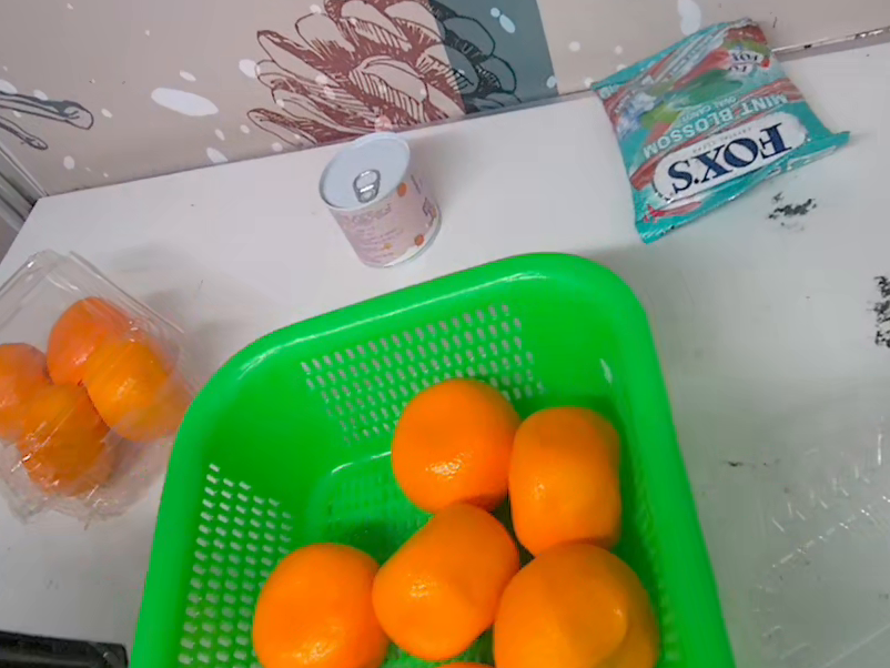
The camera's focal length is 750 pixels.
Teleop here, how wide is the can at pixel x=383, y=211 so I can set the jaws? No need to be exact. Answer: about 64 millimetres
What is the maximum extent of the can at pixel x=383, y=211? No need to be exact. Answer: about 94 millimetres
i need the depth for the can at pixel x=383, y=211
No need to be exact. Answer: about 542 millimetres
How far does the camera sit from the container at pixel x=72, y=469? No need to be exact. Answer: about 518 millimetres
